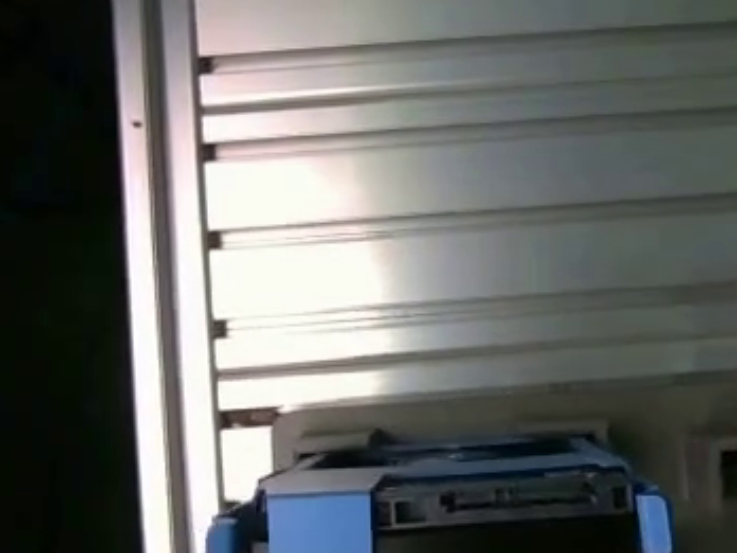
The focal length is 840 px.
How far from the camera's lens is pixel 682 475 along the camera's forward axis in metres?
0.35

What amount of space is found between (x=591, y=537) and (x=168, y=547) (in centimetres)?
22.8

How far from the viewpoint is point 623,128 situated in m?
0.37

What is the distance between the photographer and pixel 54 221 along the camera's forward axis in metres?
1.27

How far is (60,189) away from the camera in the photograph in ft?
4.17

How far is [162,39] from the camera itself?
39.9cm

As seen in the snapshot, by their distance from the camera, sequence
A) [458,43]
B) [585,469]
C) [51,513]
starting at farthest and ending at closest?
[51,513], [458,43], [585,469]

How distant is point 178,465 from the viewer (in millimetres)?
383

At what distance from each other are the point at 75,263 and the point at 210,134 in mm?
935

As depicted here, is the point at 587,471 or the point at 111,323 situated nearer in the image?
the point at 587,471

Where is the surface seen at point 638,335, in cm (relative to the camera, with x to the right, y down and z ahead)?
(12.0, 2.6, 36.1)

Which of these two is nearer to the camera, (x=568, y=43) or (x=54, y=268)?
(x=568, y=43)

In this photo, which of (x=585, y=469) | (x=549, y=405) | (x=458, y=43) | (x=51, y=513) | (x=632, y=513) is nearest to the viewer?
(x=632, y=513)

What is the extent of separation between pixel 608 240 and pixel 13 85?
114.3cm

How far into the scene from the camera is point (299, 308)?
0.38 meters

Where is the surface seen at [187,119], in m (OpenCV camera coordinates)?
(-0.080, -0.070, 0.392)

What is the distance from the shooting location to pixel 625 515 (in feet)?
0.68

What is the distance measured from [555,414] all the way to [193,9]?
0.24 meters

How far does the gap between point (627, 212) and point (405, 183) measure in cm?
10.1

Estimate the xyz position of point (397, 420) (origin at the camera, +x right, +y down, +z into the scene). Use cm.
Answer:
(1.3, 6.3, 36.5)

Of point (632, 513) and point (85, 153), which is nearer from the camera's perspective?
point (632, 513)

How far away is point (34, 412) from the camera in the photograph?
4.085ft

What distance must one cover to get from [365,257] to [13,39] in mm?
1107
